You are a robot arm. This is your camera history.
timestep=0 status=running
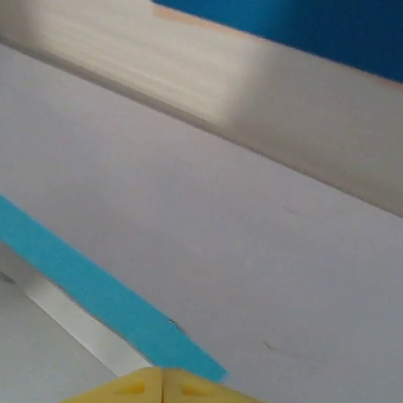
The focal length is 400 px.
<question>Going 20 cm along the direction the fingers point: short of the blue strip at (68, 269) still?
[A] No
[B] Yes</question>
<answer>A</answer>
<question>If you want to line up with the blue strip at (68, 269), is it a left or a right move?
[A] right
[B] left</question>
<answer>B</answer>
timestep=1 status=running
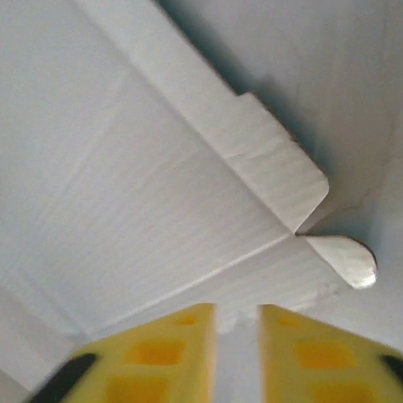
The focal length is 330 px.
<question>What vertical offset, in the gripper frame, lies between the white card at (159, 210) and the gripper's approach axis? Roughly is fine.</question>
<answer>up by 1 cm</answer>
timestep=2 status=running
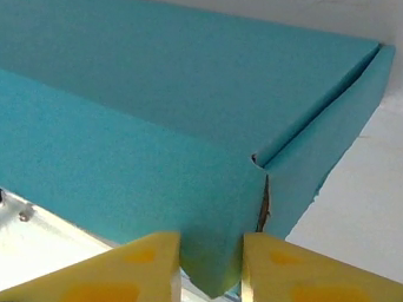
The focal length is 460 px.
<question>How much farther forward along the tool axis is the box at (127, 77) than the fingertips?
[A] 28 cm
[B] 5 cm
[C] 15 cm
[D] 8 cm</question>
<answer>B</answer>
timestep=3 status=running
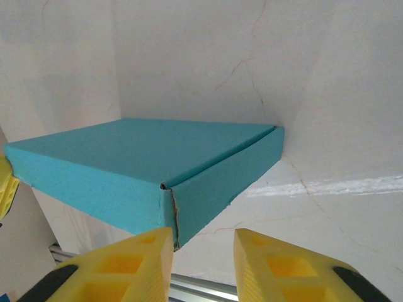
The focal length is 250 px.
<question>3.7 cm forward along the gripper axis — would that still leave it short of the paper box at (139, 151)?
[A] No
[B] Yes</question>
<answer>B</answer>
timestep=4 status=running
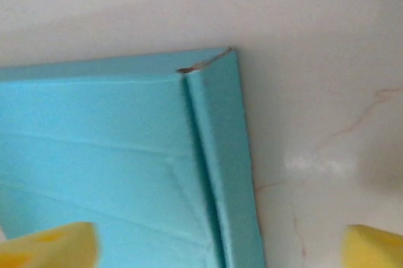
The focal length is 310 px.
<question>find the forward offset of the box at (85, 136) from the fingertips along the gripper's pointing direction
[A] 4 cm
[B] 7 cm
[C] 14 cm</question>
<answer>A</answer>
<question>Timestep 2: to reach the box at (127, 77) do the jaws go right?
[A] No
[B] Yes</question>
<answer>A</answer>
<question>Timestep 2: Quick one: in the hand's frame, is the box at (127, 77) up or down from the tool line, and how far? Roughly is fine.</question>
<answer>up by 2 cm</answer>
